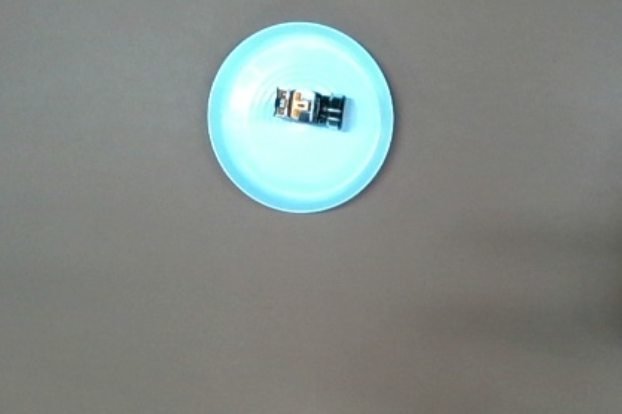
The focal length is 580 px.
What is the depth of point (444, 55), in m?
0.58
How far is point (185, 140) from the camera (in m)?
0.60
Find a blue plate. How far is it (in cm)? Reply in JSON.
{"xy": [290, 167], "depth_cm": 59.4}
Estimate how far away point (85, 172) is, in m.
0.61
